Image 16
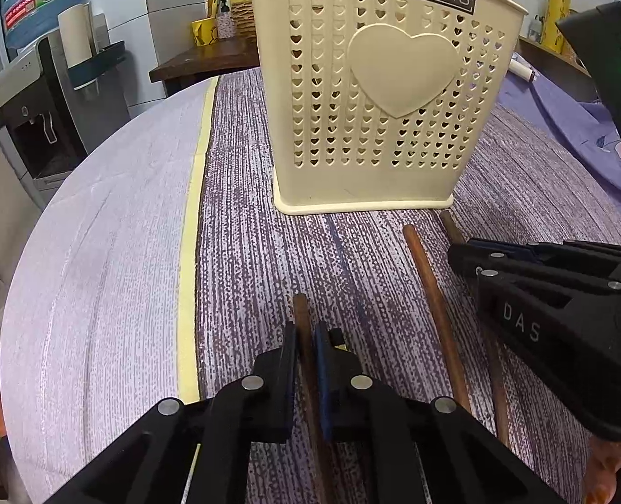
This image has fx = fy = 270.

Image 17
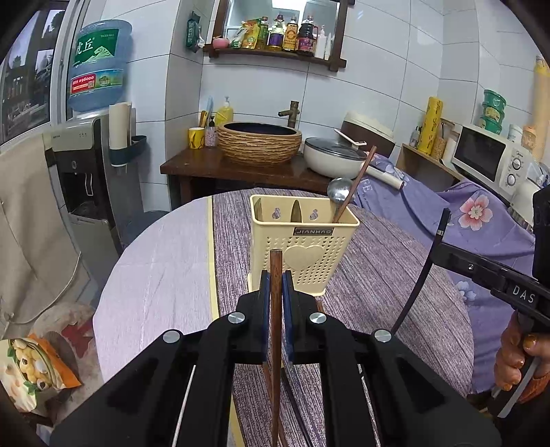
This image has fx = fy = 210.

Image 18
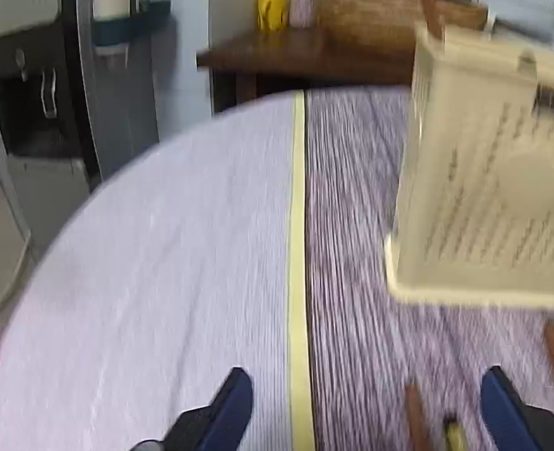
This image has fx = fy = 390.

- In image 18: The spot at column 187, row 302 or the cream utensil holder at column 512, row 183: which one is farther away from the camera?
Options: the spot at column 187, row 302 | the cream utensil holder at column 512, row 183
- the spot at column 187, row 302
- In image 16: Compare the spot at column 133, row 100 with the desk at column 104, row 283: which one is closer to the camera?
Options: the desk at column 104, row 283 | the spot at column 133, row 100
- the desk at column 104, row 283
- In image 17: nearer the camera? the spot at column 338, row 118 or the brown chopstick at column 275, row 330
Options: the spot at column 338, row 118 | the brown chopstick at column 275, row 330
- the brown chopstick at column 275, row 330
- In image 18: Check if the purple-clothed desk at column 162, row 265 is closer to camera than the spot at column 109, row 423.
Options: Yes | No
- No
